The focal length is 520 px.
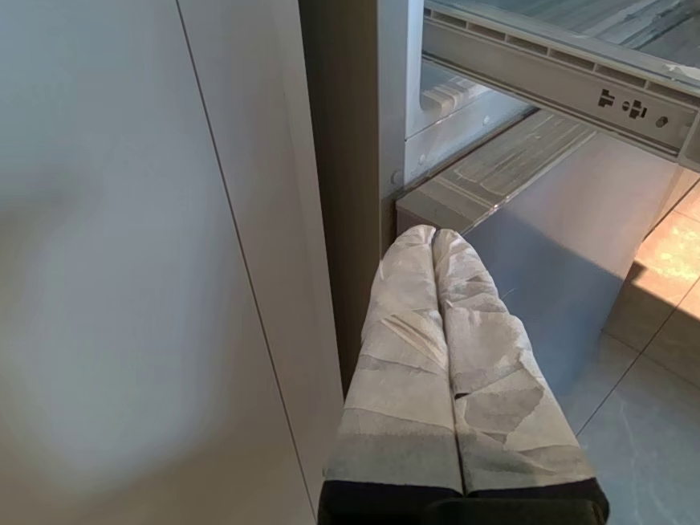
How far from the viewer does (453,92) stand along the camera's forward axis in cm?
38.7

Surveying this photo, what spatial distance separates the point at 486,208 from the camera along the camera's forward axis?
0.372 m

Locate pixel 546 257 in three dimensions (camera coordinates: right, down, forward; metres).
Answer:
(0.200, -0.005, 0.517)

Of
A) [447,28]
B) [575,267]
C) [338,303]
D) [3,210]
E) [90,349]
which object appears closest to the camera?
[3,210]

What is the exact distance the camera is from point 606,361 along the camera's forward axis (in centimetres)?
118.0

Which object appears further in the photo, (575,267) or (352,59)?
(575,267)

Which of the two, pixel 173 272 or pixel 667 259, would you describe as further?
pixel 667 259

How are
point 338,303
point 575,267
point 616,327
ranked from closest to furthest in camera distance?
point 338,303
point 575,267
point 616,327

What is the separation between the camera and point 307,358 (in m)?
0.434

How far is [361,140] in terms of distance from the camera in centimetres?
34.4

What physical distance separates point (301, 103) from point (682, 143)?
0.688 feet

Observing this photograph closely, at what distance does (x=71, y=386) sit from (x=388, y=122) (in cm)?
23.4

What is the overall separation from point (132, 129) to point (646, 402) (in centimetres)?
120.3

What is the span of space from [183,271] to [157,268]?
0.016 meters

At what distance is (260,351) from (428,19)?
0.861 feet

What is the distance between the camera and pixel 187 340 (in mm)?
319

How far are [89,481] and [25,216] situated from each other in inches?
6.90

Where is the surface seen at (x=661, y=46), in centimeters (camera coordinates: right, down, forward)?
(34.4, -23.8, 55.6)

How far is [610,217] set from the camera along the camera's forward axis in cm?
63.1

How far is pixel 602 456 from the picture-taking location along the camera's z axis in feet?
3.357

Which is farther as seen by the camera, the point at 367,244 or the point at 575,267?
the point at 575,267

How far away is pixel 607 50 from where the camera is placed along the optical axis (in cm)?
29.6

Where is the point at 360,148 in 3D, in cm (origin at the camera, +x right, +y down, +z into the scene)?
(0.8, -7.5, 35.0)
